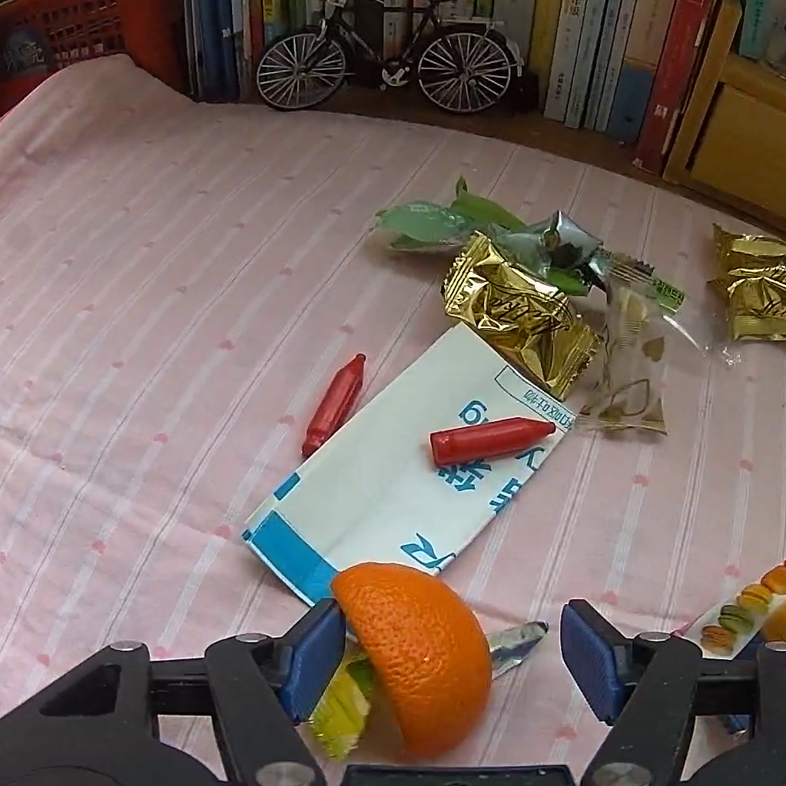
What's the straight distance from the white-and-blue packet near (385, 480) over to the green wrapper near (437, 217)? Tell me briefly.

My estimate is 127mm.

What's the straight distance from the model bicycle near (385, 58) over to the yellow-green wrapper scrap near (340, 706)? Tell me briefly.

My estimate is 373mm.

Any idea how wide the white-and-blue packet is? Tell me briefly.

Roughly 59mm.

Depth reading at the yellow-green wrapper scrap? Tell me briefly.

Its depth is about 140mm.

